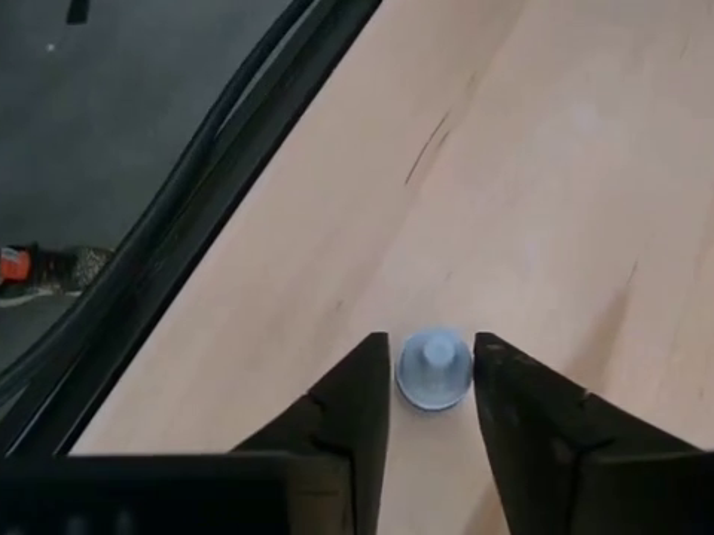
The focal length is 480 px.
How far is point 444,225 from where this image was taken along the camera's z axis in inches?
6.01

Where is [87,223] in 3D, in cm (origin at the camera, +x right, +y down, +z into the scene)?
(-60.6, -9.9, 112.6)

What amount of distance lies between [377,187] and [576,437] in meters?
0.11

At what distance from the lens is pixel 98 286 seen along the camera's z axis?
0.502ft

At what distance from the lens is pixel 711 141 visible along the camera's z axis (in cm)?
15.6

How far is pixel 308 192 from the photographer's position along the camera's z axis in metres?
0.16

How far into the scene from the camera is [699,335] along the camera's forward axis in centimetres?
13.3

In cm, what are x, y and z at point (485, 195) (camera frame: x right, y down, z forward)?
(4.2, -2.3, 15.6)

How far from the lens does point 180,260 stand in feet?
0.51

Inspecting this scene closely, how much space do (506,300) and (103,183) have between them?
1.22 m

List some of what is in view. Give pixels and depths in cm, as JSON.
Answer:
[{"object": "pale bluish-white cap", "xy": [436, 369], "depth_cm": 10.7}]

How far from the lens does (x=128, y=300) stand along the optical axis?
0.503 feet

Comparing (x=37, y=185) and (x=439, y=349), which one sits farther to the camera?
(x=37, y=185)

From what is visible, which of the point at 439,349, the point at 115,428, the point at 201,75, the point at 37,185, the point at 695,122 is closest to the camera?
the point at 439,349

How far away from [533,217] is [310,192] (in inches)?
2.87

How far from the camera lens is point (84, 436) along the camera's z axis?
13.9 cm

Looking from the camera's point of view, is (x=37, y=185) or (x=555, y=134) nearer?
(x=555, y=134)

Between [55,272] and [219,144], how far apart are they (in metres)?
1.02
